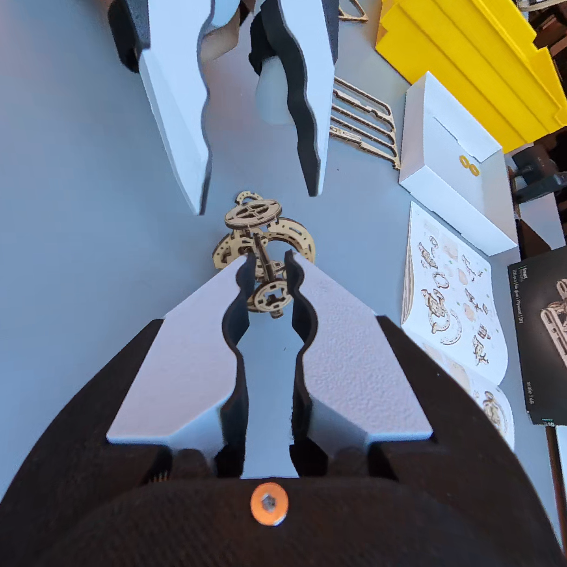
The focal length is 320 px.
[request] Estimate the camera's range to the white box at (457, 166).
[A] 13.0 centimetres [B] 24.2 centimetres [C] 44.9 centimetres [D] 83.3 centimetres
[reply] [C] 44.9 centimetres
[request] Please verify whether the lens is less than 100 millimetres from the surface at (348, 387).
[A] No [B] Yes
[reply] [B] Yes
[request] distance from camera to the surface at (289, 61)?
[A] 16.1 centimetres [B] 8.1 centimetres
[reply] [A] 16.1 centimetres
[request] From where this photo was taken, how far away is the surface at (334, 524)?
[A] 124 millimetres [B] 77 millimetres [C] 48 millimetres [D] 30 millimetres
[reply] [C] 48 millimetres
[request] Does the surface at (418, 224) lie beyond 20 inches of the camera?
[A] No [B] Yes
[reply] [A] No
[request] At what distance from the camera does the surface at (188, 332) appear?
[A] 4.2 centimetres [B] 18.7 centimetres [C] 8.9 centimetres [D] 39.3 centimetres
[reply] [C] 8.9 centimetres
